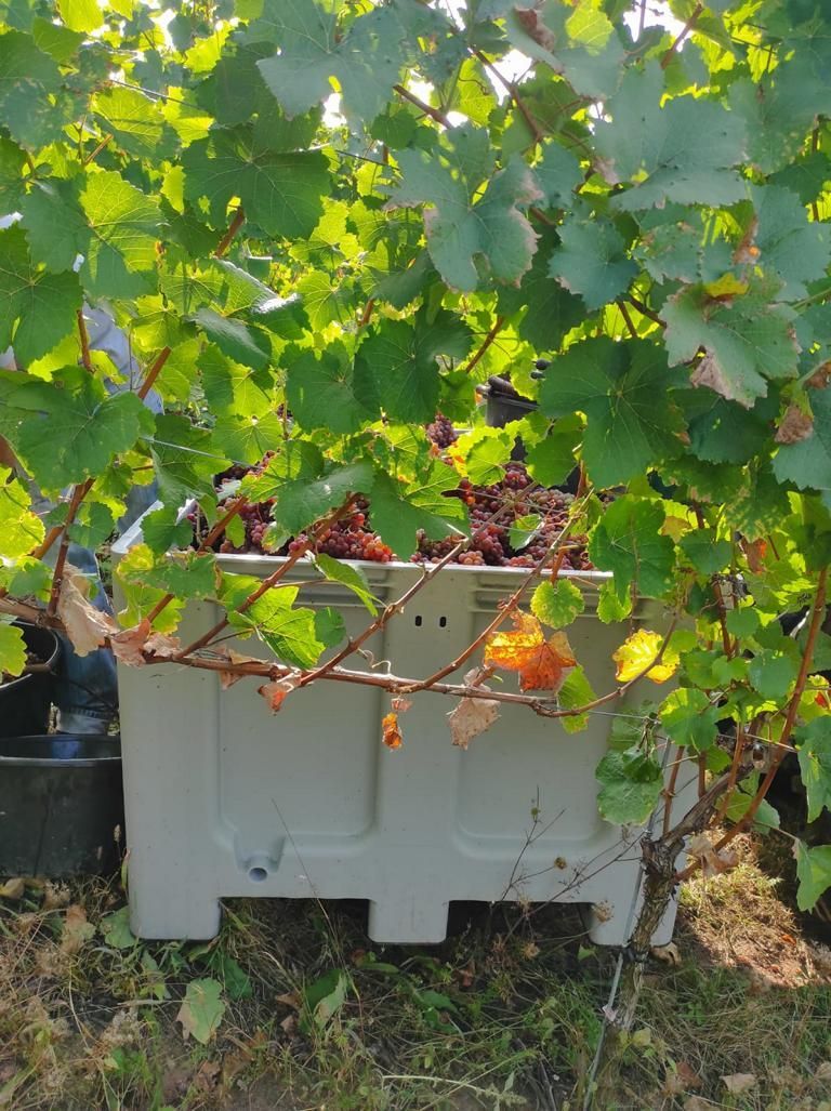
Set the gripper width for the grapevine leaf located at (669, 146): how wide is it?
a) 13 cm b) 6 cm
a
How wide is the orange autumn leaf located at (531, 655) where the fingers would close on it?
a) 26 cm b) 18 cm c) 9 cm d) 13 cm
c
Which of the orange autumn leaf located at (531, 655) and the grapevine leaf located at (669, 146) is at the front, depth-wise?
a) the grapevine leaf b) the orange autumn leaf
a
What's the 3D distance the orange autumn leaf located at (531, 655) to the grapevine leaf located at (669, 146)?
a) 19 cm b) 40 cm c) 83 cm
c
